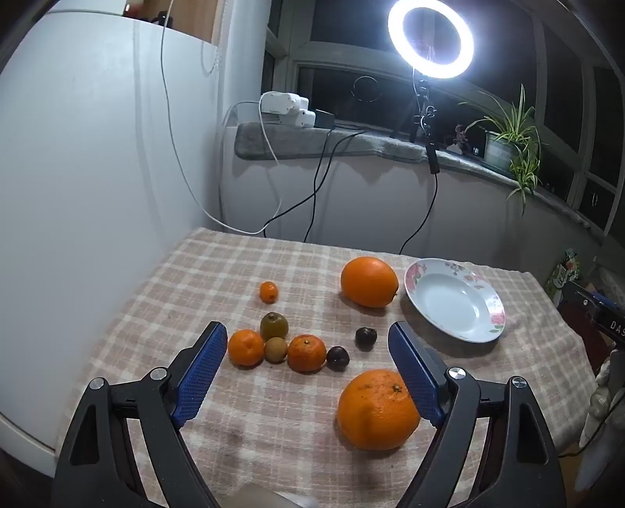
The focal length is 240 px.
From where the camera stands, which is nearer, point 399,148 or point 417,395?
point 417,395

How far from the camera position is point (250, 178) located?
1.758 feet

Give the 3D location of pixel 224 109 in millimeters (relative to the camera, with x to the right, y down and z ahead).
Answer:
(-193, -347, 451)

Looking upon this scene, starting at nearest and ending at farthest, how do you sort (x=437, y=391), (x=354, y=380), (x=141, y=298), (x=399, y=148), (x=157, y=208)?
(x=437, y=391)
(x=354, y=380)
(x=141, y=298)
(x=157, y=208)
(x=399, y=148)

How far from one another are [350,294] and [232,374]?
0.564ft

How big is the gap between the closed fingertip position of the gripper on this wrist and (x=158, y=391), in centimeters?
8.7

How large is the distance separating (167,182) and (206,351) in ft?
1.172

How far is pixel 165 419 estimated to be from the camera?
0.049 meters

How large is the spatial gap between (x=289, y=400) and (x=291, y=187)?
457 mm

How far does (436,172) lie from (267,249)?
15.33 inches

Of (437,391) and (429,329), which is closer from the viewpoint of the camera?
(437,391)

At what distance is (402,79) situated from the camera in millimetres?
891

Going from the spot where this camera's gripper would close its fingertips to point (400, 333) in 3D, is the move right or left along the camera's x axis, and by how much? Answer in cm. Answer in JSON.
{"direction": "right", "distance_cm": 4.1}

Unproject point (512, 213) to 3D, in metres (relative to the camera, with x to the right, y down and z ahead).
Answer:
(0.585, -0.133, 0.495)

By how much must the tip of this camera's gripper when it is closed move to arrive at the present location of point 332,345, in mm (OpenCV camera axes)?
(27, 62, 130)

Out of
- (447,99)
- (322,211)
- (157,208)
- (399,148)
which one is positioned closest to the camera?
(157,208)

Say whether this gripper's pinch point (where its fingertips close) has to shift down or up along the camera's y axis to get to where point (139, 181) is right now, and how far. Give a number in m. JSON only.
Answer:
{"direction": "up", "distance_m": 0.145}

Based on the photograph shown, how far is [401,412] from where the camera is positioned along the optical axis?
14.1 centimetres

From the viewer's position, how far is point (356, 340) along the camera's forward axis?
0.259 metres

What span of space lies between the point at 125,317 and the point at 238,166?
41.3 centimetres

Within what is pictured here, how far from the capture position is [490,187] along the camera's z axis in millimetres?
471

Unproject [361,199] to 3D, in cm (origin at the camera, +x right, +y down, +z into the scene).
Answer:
(12.5, -14.1, 54.1)

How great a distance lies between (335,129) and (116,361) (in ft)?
1.938

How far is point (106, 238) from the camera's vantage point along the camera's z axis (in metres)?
0.219

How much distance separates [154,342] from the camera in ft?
0.733

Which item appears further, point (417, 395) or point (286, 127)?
point (286, 127)

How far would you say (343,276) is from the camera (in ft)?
1.012
